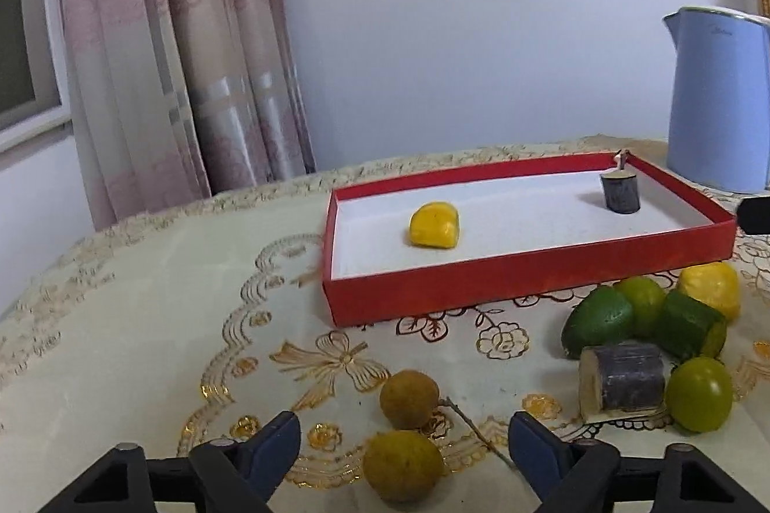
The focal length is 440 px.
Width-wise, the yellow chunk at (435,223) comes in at 38mm.
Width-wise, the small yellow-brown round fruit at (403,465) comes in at 31mm.
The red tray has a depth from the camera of 251mm.
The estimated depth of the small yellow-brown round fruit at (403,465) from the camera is 156mm.
